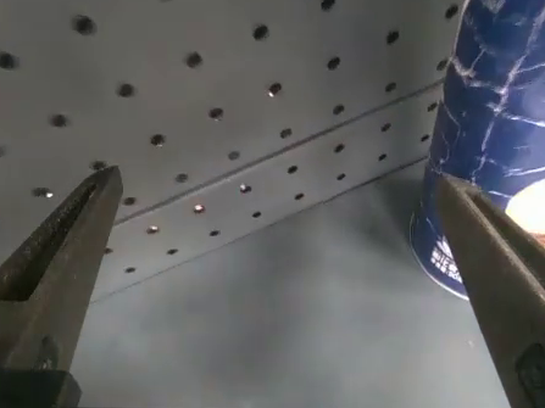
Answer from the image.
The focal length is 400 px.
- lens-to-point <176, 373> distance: 18.8 cm.
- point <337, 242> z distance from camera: 21.6 cm.
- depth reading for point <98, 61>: 12.1 cm.
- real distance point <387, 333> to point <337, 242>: 5.2 cm.
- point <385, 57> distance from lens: 16.5 cm.
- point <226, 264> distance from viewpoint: 21.7 cm.
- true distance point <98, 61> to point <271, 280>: 13.4 cm.
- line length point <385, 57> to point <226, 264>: 12.8 cm.
